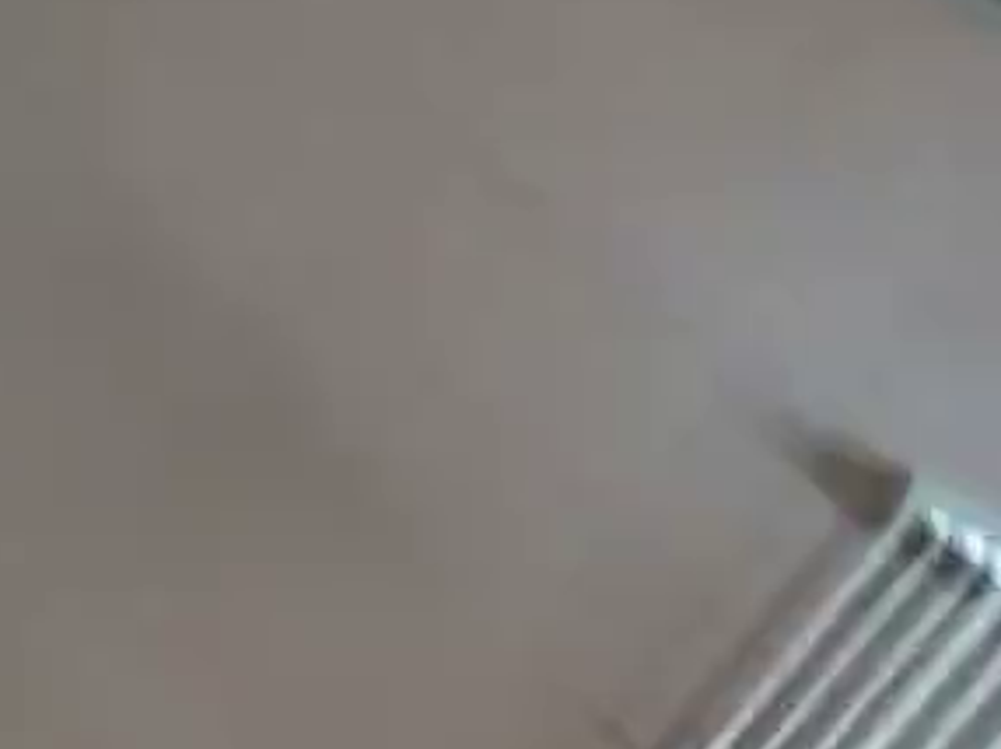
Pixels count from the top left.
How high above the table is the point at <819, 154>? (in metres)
0.000m

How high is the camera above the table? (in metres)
0.610m

